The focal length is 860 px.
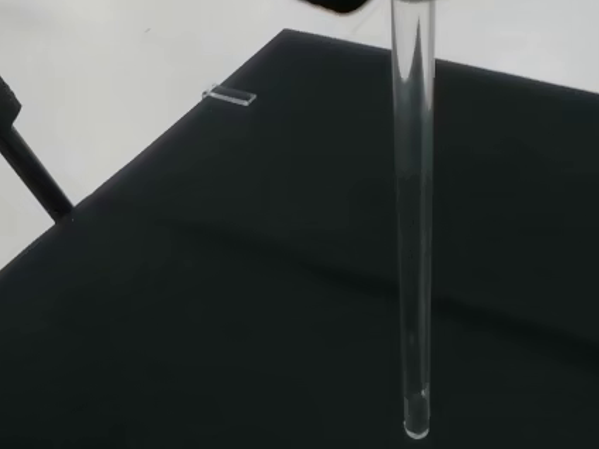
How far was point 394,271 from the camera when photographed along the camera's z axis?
59.5 cm

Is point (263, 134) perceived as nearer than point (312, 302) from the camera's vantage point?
No

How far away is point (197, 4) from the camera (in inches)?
101.26

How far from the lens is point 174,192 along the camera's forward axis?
669 millimetres

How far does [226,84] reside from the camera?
80.9cm

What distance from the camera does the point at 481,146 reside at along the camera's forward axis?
72.3 centimetres

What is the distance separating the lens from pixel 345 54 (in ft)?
2.810

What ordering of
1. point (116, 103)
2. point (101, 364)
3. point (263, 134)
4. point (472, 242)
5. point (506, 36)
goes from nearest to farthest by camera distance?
point (101, 364) → point (472, 242) → point (263, 134) → point (116, 103) → point (506, 36)

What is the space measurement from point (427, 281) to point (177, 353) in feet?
0.557

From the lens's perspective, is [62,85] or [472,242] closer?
[472,242]

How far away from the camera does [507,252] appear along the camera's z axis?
612 millimetres

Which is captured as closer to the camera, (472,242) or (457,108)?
(472,242)

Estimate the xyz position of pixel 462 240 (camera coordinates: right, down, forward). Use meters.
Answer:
(0.117, 0.012, 0.622)

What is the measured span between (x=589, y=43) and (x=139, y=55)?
119.9 centimetres

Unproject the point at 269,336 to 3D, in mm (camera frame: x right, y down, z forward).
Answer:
(-19, 71, 544)

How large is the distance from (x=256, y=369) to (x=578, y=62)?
1927 mm

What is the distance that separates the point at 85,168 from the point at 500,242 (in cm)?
143.8

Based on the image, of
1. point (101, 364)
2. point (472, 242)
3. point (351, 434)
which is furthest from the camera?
point (472, 242)

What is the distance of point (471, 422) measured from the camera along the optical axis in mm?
490

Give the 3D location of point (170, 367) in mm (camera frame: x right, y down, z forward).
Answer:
(-79, 87, 524)

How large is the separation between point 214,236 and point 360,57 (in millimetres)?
309

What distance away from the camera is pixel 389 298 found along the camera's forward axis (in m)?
0.573

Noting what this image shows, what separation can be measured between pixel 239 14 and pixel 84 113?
0.650 metres
